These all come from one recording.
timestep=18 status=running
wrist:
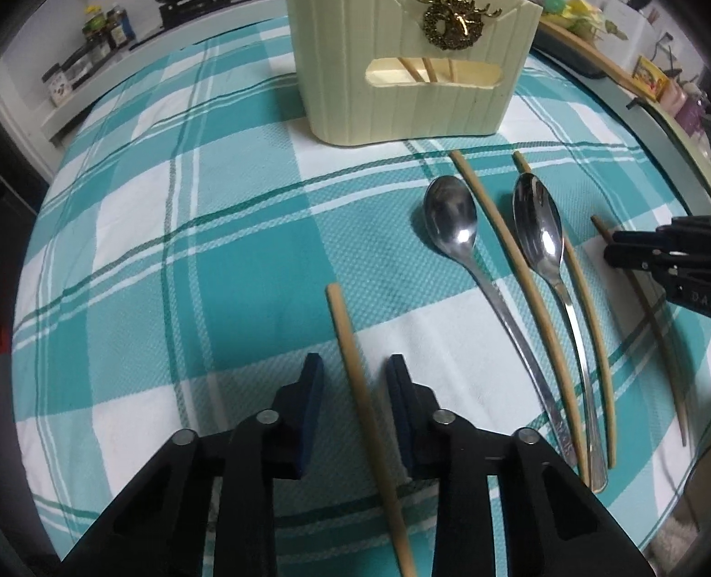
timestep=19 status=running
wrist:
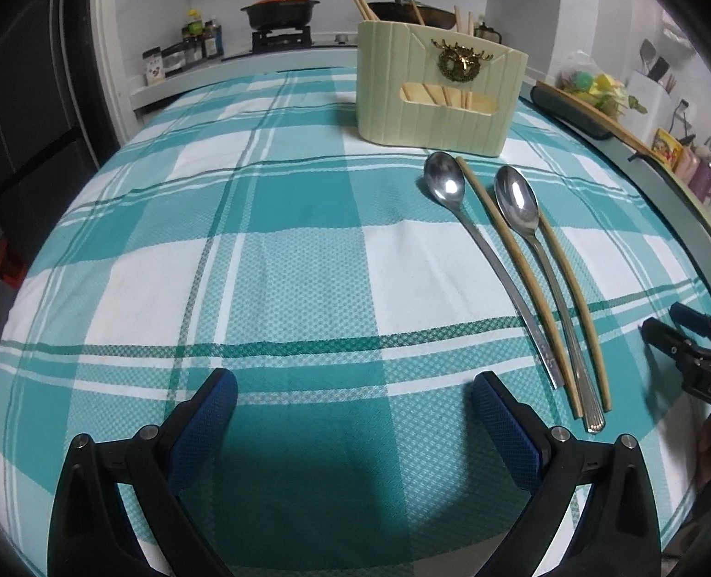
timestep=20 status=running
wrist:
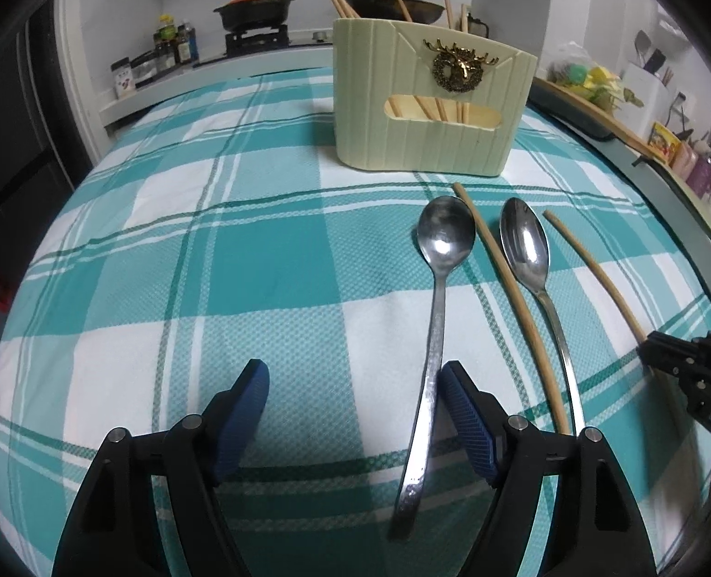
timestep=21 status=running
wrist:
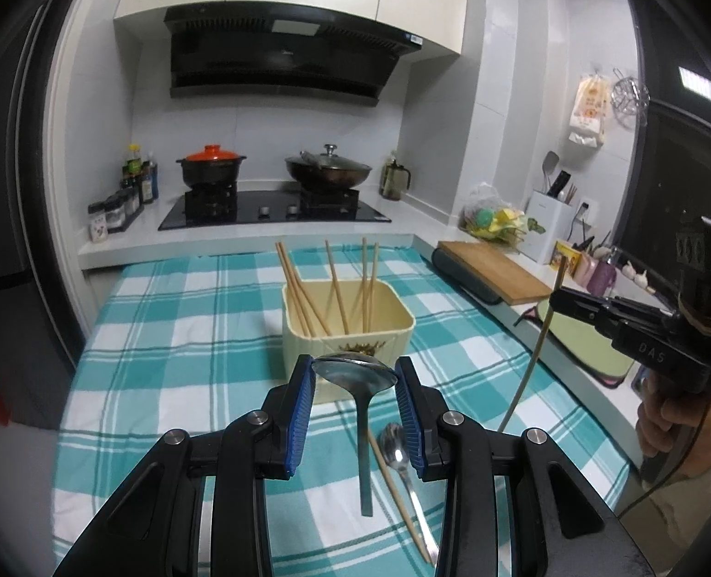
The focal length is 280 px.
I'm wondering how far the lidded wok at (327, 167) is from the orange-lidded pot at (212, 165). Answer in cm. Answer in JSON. {"estimate_cm": 36.8}
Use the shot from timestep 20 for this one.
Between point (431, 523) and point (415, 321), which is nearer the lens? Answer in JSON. {"estimate": "point (431, 523)"}
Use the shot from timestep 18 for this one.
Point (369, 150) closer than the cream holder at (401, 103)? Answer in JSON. {"estimate": false}
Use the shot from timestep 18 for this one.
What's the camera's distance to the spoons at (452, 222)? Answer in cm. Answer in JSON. {"estimate_cm": 13.0}
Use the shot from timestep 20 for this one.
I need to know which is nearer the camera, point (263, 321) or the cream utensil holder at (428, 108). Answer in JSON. {"estimate": "point (263, 321)"}
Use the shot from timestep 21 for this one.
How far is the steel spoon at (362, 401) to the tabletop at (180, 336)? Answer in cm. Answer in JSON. {"estimate_cm": 42.9}
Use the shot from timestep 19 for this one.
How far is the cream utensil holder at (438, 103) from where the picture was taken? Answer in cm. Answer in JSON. {"estimate_cm": 20.6}
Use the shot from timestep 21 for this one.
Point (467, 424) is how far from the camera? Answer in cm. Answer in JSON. {"estimate_cm": 7.1}
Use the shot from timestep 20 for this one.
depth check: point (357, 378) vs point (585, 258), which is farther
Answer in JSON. {"estimate": "point (585, 258)"}
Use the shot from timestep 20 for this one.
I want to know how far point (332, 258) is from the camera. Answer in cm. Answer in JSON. {"estimate_cm": 15.7}
